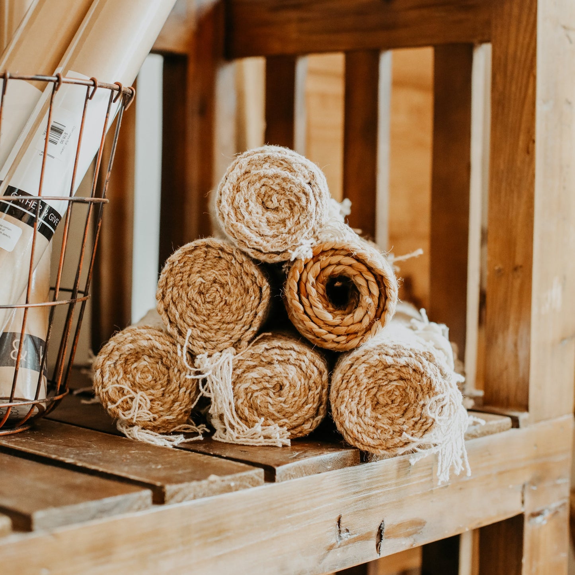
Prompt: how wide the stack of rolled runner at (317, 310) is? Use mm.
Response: About 281 millimeters across.

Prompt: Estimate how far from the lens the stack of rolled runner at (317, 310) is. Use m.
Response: 0.847 meters.

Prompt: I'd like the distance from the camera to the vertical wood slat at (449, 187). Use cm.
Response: The camera is 113.5 centimeters from the vertical wood slat at (449, 187).

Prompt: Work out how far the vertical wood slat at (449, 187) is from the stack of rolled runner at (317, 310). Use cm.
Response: Best guess: 34.3 centimeters.

